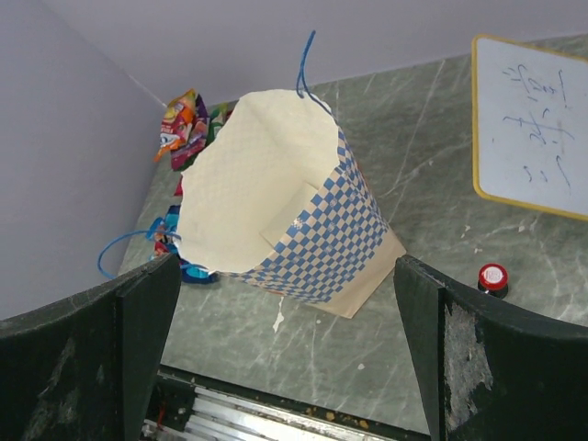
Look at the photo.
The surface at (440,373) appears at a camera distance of 105 mm.
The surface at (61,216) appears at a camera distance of 845 mm.
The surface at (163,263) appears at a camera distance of 137 mm.
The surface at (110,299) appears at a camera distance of 99 mm.
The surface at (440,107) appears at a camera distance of 717 mm.
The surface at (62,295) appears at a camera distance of 845 mm.
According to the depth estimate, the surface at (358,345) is 599 mm from the camera.
